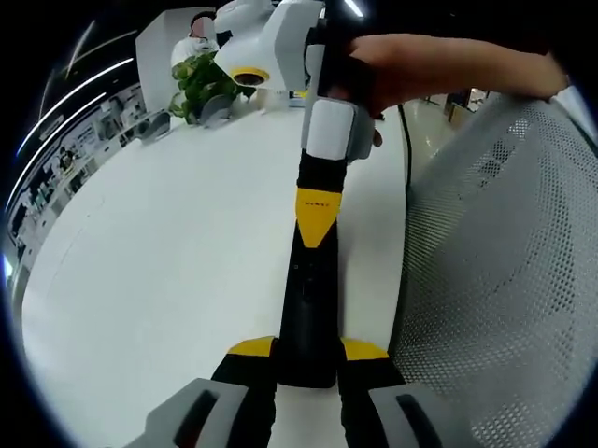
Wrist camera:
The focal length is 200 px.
From this vantage point, how far off is the spot at pixel x=162, y=175, in mm? Answer in a sentence.
Answer:
Relative to the camera, the spot at pixel x=162, y=175 sits at a depth of 274 millimetres.
Camera distance of the spot at pixel x=183, y=121, in mm? Answer in a sentence.
Answer:
The picture puts the spot at pixel x=183, y=121 at a depth of 522 millimetres.
How far is it from the spot at pixel x=299, y=349 over to the spot at pixel x=162, y=175, in mm? Answer in a sentence.
Answer:
distance from the spot at pixel x=299, y=349 to the spot at pixel x=162, y=175 is roughly 364 millimetres
distance from the spot at pixel x=183, y=121 to the spot at pixel x=298, y=346, in mm? Answer in a sentence.
Answer:
The estimated distance from the spot at pixel x=298, y=346 to the spot at pixel x=183, y=121 is 791 millimetres.
Please tell me whether the spot at pixel x=202, y=95 or the spot at pixel x=298, y=346 is farther from the camera. Answer in a sentence.
Answer:
In this photo, of the spot at pixel x=202, y=95 and the spot at pixel x=298, y=346, the more distant one is the spot at pixel x=202, y=95.
The spot at pixel x=229, y=302 closer than the spot at pixel x=201, y=201? Answer yes or no.
Answer:
yes
If I'm looking through this camera, how far away is the spot at pixel x=299, y=349, in mm? Answer in a sentence.
Answer:
The spot at pixel x=299, y=349 sits 97 millimetres from the camera.
